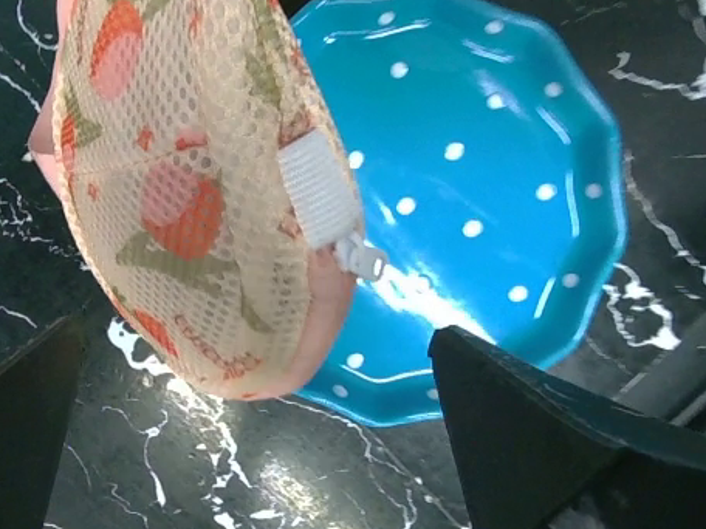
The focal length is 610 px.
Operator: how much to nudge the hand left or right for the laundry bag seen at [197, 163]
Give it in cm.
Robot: left 1.2 centimetres
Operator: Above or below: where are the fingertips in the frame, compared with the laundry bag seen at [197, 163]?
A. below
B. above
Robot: A. below
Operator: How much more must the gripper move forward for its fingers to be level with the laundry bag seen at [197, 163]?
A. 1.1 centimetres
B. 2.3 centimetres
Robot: A. 1.1 centimetres
